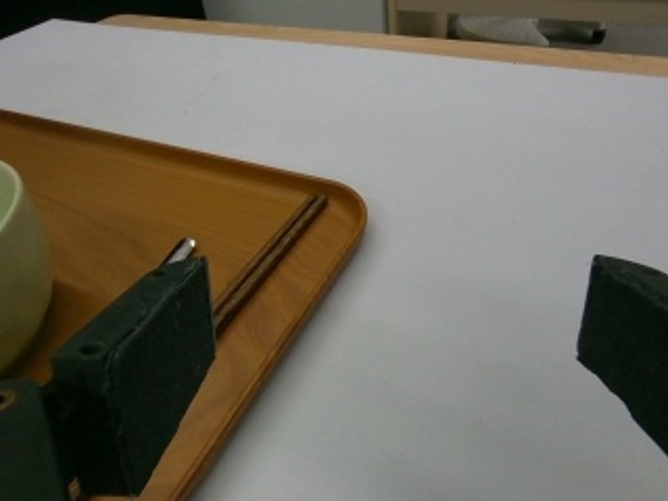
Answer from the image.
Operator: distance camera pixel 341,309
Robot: about 20.6 cm
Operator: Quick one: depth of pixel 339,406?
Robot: about 17.2 cm
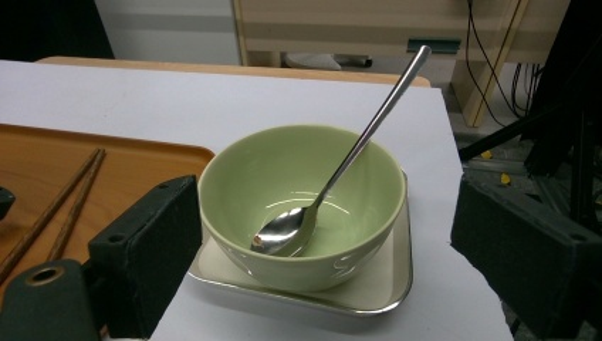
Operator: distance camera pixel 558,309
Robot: about 6.2 cm
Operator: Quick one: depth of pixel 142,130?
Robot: about 36.4 cm
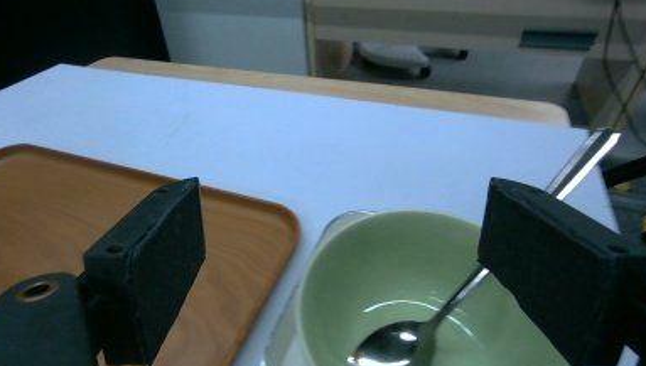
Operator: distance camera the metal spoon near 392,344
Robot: about 19.7 cm
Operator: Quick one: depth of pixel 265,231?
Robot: about 29.4 cm
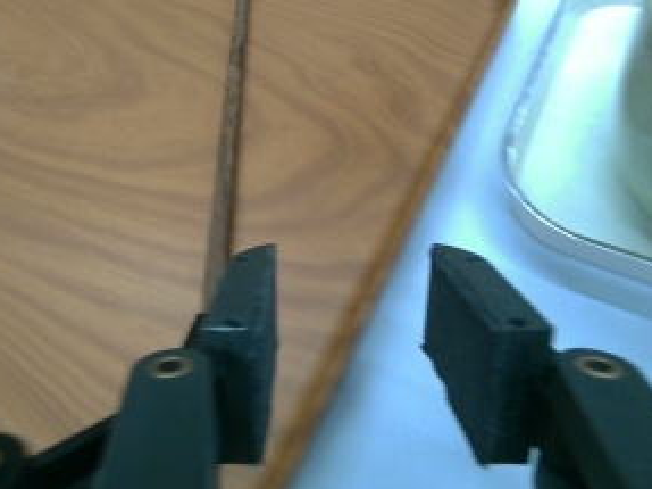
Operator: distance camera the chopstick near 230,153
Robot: about 18.4 cm
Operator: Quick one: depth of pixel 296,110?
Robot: about 19.4 cm
